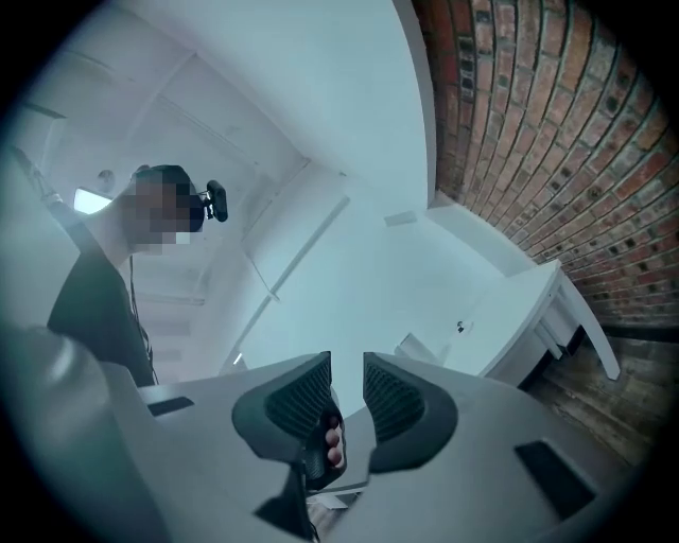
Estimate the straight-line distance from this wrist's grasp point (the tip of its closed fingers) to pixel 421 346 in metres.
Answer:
0.725

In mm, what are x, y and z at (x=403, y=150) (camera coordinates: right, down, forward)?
(264, -560, 600)

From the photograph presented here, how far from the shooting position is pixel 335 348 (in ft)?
3.704

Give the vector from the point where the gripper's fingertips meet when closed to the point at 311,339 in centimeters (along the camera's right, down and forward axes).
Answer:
(-26.6, 48.0, 111.9)

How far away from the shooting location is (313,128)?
90.5cm

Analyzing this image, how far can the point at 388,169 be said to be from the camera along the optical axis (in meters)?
0.819

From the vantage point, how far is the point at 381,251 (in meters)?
1.128

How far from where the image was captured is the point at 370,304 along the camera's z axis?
1.088 meters

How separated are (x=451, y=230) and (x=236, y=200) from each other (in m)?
2.039

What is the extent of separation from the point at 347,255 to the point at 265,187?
1.334 m

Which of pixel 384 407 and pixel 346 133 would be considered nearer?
pixel 384 407

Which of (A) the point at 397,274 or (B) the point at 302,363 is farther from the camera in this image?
(A) the point at 397,274

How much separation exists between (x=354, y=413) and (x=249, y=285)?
5.073ft

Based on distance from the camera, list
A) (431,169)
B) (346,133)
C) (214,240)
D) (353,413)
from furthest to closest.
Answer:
(214,240), (353,413), (346,133), (431,169)

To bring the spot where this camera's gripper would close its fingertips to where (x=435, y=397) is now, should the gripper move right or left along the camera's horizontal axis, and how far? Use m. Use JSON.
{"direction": "right", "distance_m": 0.044}

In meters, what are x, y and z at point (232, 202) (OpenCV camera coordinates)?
(-1.253, -0.800, 1.495)

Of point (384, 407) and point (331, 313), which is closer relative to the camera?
point (384, 407)

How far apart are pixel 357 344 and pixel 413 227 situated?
2.986 ft

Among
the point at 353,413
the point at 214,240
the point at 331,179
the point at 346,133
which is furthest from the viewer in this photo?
the point at 214,240

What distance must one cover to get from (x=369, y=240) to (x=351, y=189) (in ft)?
1.412

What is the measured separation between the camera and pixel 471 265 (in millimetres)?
859

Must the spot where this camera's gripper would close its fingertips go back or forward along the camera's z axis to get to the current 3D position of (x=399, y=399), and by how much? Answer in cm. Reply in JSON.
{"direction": "back", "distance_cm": 3.8}

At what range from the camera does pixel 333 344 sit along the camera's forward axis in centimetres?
114.2

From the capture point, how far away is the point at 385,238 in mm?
1133

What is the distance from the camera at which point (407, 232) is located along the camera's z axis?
42.17 inches

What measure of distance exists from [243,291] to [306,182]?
1.358m

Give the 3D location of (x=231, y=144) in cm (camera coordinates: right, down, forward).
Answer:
(-105.6, -120.2, 107.2)
